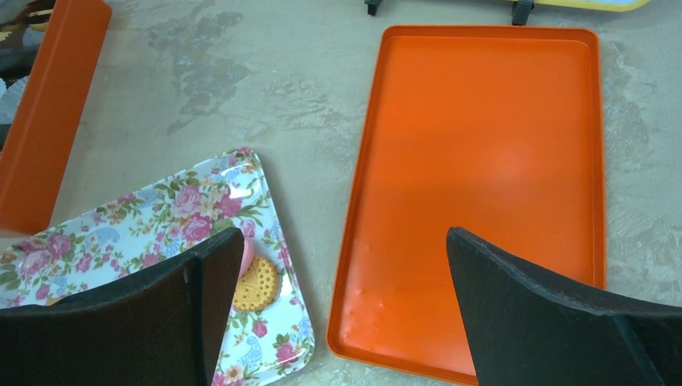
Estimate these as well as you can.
If grasping right here misses the orange cookie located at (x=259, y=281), was the gripper too far to the right or left in the camera view?
Right.
As the camera sees it, are both 'the gripper isn't left of the orange cookie' and 'the orange cookie isn't right of the gripper' true?
Yes.
